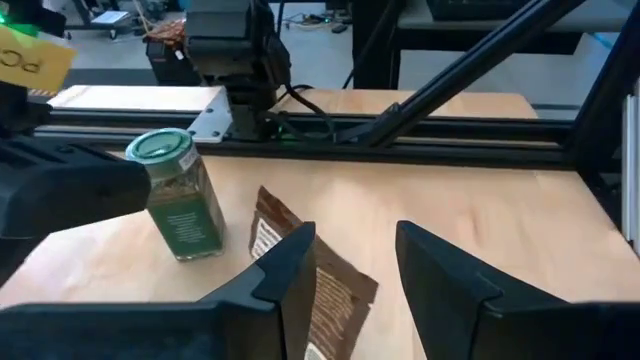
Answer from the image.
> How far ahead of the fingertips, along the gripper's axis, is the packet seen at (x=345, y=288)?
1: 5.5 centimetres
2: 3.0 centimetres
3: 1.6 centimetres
3
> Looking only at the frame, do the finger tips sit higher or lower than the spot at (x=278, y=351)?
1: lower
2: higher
2
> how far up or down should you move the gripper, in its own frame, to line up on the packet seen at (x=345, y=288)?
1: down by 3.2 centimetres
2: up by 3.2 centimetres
1
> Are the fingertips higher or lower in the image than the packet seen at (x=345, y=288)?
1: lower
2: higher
2
